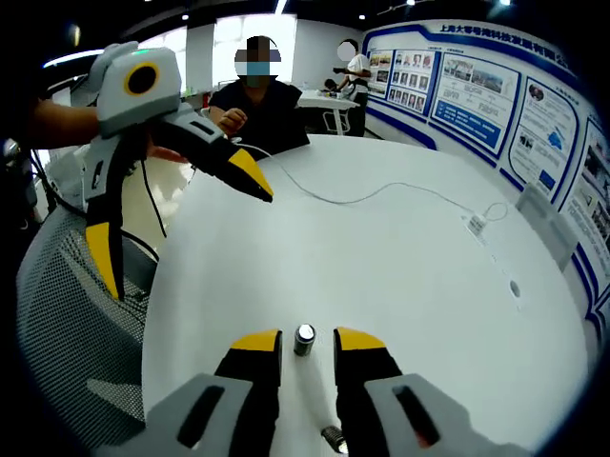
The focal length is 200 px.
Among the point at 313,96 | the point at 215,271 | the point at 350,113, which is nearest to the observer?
the point at 215,271

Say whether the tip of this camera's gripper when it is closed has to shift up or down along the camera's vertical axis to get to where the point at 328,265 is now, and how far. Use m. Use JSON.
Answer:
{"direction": "up", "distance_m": 0.024}

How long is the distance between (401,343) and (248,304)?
6.83 inches

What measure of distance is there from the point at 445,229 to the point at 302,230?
0.279 metres

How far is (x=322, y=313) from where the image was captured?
20.3 cm

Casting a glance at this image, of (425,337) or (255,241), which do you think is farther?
(255,241)

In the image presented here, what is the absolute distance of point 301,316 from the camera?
198 mm

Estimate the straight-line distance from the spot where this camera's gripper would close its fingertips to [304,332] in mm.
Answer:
11

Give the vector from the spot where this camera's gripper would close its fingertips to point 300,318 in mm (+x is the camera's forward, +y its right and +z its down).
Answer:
(71, -12, 25)

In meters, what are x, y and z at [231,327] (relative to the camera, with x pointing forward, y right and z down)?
(0.180, -0.079, 0.095)

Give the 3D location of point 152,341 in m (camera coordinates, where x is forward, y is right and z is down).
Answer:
(0.147, -0.170, 0.116)

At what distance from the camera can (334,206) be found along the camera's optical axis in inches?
13.42

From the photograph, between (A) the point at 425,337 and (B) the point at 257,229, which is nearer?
(A) the point at 425,337

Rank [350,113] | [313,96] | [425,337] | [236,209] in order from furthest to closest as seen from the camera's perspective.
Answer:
[350,113] → [313,96] → [236,209] → [425,337]

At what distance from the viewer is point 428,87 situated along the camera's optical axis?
1.825 m

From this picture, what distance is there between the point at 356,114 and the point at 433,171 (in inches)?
76.36

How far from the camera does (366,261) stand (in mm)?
259

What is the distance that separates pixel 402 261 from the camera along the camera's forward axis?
264 mm

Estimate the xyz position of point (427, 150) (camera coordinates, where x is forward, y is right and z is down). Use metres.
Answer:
(0.732, 0.535, -0.382)

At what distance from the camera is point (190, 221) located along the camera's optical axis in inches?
11.28

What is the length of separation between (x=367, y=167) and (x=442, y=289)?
35.9 cm

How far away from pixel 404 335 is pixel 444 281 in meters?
0.117

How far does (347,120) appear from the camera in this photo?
2.044m

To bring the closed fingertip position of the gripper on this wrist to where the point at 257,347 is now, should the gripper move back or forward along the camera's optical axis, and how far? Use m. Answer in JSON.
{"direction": "back", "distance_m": 0.039}

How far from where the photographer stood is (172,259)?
22.9cm

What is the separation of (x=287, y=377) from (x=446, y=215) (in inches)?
16.79
